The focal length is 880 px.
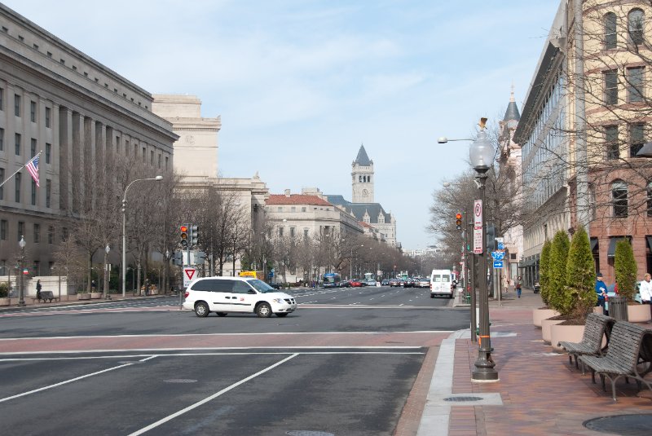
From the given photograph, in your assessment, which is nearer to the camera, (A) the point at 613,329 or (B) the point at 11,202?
(A) the point at 613,329

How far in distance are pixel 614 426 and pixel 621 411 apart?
1.19 m

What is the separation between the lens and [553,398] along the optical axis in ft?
40.7

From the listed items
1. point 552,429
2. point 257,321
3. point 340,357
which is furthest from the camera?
point 257,321

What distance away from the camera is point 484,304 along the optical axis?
1520 centimetres

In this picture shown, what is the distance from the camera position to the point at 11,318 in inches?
1564

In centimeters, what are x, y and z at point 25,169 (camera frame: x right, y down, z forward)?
(-2576, -419, 7575)

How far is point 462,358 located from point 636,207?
506cm

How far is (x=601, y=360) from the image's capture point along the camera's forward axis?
13.2 m

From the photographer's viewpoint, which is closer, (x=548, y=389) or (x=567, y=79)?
(x=548, y=389)

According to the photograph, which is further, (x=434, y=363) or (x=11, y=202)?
(x=11, y=202)

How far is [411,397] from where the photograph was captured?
44.6ft

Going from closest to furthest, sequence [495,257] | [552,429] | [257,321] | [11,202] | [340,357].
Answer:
[552,429], [340,357], [257,321], [495,257], [11,202]

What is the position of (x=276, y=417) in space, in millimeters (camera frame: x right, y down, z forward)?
(-655, 2652, 11727)

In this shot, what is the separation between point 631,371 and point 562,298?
31.9 feet

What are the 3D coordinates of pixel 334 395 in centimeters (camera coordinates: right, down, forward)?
(13, 280, 1391)

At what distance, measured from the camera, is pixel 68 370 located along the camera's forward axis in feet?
56.9

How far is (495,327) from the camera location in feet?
100

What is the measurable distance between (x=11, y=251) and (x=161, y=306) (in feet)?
83.2

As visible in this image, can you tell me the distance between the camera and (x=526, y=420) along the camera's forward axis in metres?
10.7

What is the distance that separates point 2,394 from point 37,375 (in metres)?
2.84

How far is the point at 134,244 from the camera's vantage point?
7956 centimetres

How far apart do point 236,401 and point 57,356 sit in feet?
28.6
